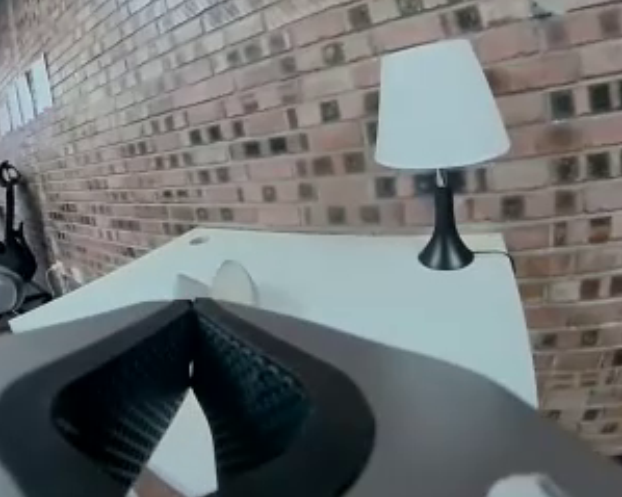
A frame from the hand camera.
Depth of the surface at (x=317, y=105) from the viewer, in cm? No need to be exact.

65 centimeters

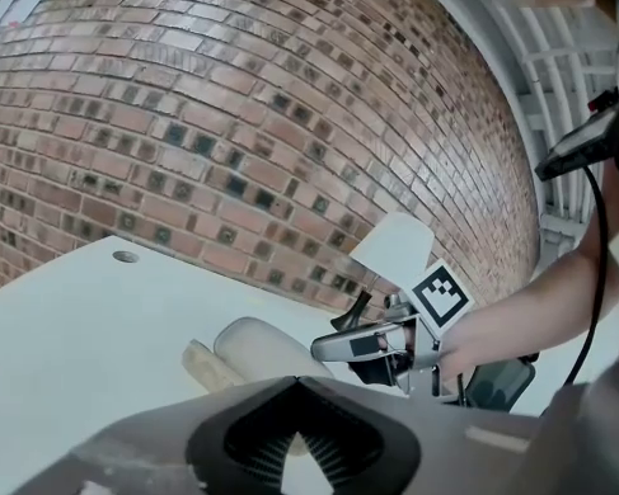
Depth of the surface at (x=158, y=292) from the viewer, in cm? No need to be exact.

26 centimeters

